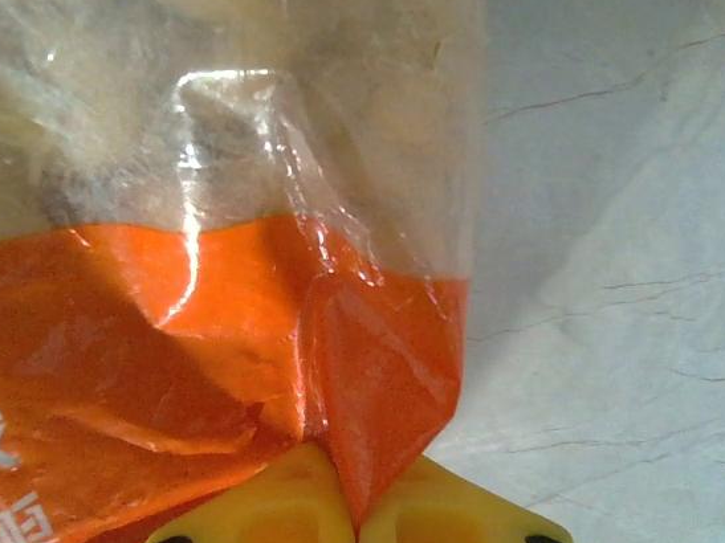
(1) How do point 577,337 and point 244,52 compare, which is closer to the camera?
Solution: point 244,52
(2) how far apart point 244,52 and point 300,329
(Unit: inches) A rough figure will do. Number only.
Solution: 2
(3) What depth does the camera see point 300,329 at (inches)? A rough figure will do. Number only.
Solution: 4
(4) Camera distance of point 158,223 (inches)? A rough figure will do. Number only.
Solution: 4
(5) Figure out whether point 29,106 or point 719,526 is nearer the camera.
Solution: point 29,106
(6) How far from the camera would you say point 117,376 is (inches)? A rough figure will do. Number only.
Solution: 4
